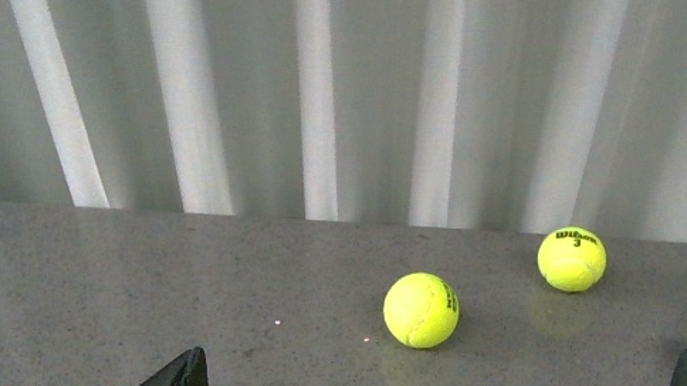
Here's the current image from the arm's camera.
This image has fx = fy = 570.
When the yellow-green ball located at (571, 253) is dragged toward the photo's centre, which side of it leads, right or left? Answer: left
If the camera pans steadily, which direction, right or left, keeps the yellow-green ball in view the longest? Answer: right
